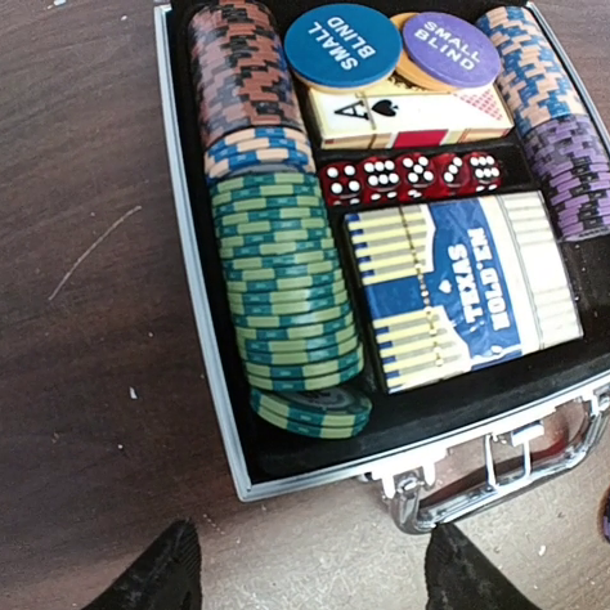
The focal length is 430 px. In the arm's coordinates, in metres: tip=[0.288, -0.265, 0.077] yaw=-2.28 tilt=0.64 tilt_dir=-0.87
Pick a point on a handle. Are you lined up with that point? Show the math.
Handle: at (416, 520)
Spot straight below the gripper: (291, 494)
Error right in the image ≈ 0.046 m
Error up in the image ≈ -0.009 m
Image right, in the arm's axes = (cos(yaw), sin(yaw)) = (cos(-2.28), sin(-2.28)) = (-0.651, -0.759)
Image up, in the arm's axes = (-sin(yaw), cos(yaw)) = (0.759, -0.651)
Move = error right × image right + error up × image up = 0.046 × (-0.651, -0.759) + (-0.009) × (0.759, -0.651) = (-0.037, -0.029) m
Target = tip + move = (0.288, -0.265) + (-0.037, -0.029) = (0.251, -0.294) m
Distance to move = √((-0.037)² + (-0.029)²) = 0.047 m
Lined up (within 0.02 m)? 0.047 ≥ 0.02, so no
